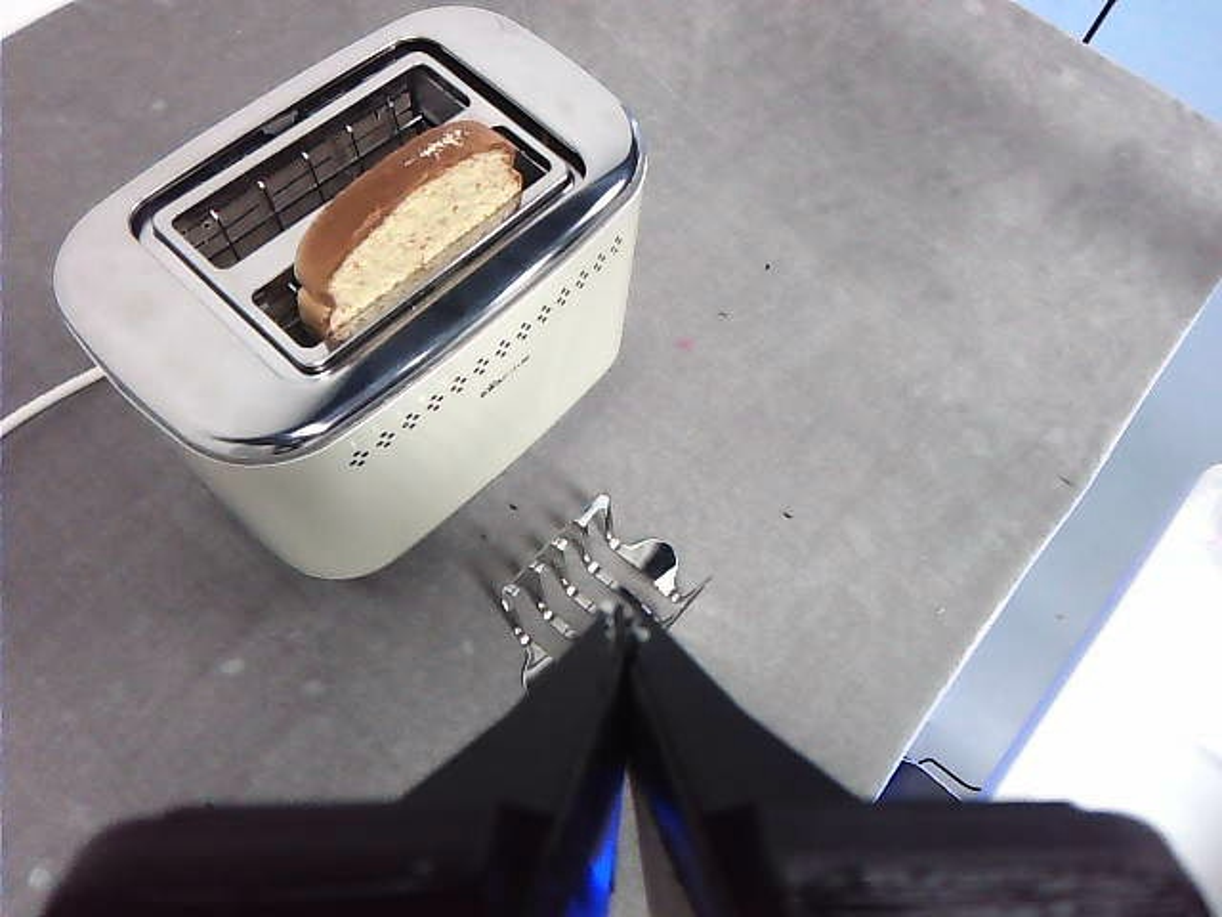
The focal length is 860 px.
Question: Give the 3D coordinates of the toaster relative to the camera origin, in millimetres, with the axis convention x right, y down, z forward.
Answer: -115, -5, 351

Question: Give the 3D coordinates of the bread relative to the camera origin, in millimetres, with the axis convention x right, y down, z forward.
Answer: -69, -106, 337

